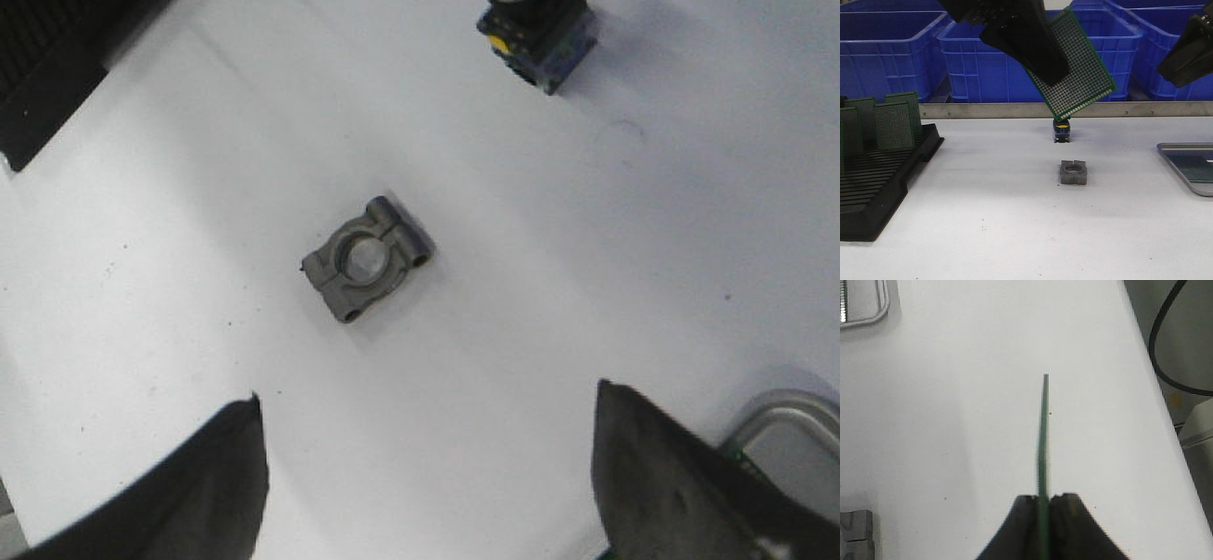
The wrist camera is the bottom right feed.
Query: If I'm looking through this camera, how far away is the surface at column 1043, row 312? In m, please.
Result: 0.348 m
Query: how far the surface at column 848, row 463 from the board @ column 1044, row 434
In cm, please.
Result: 13.4 cm
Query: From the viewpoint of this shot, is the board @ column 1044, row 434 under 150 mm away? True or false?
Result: false
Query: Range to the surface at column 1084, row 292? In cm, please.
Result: 35.2 cm
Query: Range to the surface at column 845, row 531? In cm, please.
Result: 28.8 cm
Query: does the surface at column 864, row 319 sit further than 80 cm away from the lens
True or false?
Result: false
